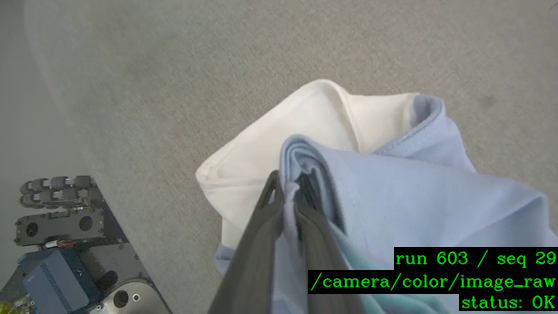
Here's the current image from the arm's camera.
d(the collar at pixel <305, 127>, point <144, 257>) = 6.4in.
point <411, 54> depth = 7.0in.
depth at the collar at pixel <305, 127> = 6.5in.
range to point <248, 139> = 6.5in.
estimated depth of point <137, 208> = 6.8in.
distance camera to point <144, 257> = 6.6in.
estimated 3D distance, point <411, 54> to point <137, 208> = 10.2in.
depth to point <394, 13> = 7.5in.
